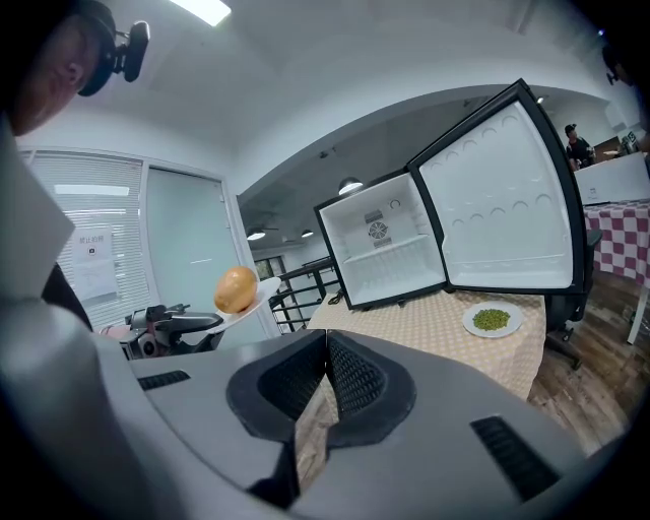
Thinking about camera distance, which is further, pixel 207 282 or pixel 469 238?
pixel 207 282

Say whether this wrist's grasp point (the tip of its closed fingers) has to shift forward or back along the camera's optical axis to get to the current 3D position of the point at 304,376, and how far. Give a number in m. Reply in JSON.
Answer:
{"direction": "back", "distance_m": 0.028}

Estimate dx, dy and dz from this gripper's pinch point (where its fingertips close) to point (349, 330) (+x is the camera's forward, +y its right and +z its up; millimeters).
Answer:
(409, 92, -214)

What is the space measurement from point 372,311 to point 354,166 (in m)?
3.231

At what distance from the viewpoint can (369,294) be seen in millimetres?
650

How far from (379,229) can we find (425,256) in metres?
0.259

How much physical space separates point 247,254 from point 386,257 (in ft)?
5.175

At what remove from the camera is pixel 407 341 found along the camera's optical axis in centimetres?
34.4

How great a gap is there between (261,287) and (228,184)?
2.096 metres

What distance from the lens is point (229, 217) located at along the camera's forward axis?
1.644 meters

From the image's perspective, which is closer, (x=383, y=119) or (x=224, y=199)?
(x=383, y=119)

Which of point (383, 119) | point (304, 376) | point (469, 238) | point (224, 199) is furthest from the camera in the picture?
point (224, 199)

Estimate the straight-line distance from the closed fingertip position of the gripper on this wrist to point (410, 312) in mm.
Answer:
491

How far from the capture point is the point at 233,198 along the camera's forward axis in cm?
173.0

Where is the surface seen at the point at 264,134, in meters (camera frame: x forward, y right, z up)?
(1.610, -0.796, 1.572)

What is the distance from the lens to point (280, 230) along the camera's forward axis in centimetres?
429.5

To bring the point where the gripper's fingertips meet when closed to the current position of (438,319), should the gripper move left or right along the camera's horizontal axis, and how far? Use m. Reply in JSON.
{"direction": "right", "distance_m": 0.330}

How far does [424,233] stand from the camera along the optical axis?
0.569 metres

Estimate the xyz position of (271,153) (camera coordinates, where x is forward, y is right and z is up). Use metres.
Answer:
(1.587, -0.650, 1.221)

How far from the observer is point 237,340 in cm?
134.6

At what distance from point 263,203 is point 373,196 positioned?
3.579 m

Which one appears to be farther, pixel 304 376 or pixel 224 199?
pixel 224 199

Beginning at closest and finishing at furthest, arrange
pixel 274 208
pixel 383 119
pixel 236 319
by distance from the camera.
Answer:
pixel 236 319, pixel 383 119, pixel 274 208

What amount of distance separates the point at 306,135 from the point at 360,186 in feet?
4.518

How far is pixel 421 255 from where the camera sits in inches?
26.62

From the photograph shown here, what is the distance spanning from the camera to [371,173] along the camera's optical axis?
127.99 inches

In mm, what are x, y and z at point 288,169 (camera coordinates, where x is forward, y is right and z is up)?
(1671, -443, 1038)
